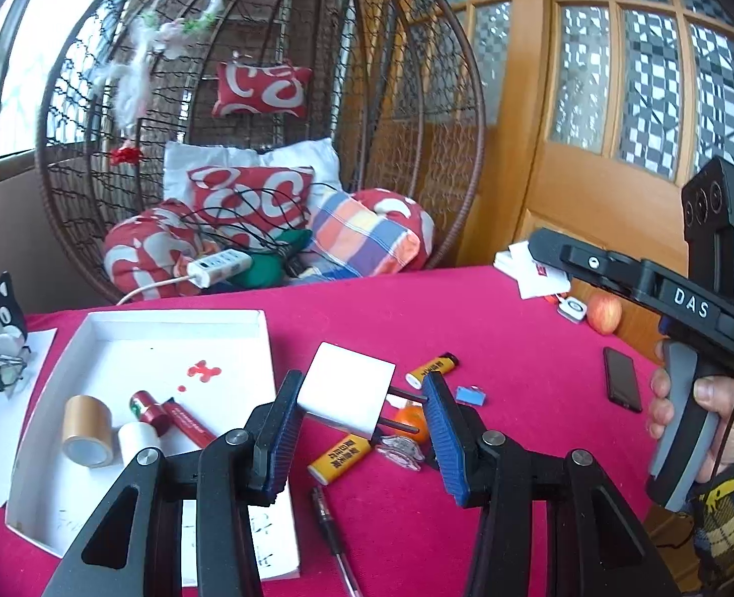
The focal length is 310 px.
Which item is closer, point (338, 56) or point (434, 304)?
point (434, 304)

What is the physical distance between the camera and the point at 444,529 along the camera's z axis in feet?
0.653

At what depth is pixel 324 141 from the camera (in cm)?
95.9

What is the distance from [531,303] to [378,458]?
506 mm

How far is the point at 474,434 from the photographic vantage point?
8.0 centimetres

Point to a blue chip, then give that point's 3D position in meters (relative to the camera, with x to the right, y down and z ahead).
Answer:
[470,395], at (0.121, 0.112, 0.335)

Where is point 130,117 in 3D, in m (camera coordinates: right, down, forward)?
(-0.480, -0.374, 0.409)

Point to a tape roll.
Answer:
(86, 429)

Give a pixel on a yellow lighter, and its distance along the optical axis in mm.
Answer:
(339, 458), 244 mm

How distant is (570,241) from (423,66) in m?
0.906

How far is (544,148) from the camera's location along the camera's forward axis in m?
0.635

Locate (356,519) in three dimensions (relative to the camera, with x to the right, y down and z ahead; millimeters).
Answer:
(-8, 177, 203)

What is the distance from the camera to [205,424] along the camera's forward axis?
251mm

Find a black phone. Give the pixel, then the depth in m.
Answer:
(621,379), 0.379 m

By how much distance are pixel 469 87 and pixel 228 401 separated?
83.9 cm

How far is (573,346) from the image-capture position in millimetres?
476

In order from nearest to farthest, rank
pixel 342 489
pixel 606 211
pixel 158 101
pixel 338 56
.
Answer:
1. pixel 342 489
2. pixel 606 211
3. pixel 158 101
4. pixel 338 56

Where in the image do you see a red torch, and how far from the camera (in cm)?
[165,414], 22.8 cm

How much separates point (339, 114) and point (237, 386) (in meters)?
1.043

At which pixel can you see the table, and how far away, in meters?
(518, 369), 0.406 meters

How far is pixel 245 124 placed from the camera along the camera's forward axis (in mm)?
895

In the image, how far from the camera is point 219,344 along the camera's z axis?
359 millimetres

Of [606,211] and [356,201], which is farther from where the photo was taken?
[356,201]
